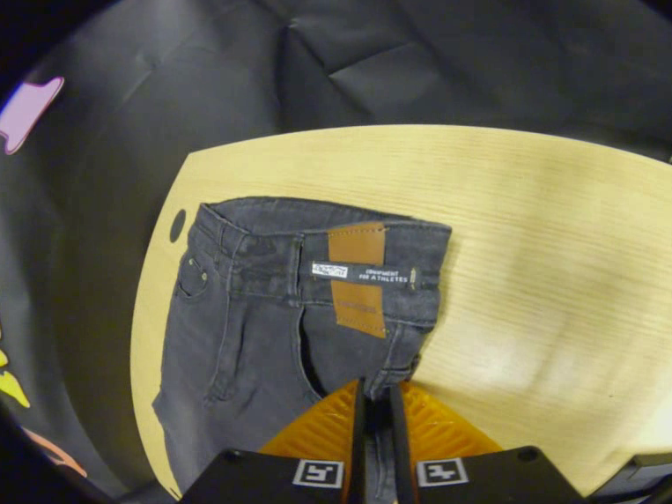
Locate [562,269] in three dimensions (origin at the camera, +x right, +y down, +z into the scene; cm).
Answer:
(11.1, 0.8, 10.7)

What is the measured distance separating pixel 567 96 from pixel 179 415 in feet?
3.638

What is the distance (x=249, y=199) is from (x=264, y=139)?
96 millimetres

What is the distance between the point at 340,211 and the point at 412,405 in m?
0.138

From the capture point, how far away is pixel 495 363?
0.376 feet

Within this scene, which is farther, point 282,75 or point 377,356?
point 282,75

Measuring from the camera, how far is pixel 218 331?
232 millimetres

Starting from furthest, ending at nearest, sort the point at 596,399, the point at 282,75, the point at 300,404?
the point at 282,75 → the point at 300,404 → the point at 596,399

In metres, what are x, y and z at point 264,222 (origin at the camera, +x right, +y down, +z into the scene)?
(-0.060, -0.028, 0.229)

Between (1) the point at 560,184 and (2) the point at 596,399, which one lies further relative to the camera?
(1) the point at 560,184

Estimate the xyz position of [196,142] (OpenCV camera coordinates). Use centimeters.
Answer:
(-26.9, -23.4, 45.1)

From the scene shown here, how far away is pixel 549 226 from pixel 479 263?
45 mm

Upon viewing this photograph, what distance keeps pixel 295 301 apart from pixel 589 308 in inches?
6.97

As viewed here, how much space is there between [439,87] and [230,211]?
2.087 ft

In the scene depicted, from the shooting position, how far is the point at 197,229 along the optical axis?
29.5 centimetres

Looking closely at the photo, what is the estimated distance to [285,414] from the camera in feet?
0.542

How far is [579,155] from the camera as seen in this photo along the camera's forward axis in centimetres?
11.0

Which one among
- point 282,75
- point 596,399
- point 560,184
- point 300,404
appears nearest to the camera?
point 596,399

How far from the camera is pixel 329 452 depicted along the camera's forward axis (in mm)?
71

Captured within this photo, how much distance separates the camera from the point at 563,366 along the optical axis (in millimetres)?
93

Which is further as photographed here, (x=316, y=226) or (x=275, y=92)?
(x=275, y=92)

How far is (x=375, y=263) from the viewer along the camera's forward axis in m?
0.156

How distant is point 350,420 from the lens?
0.092m
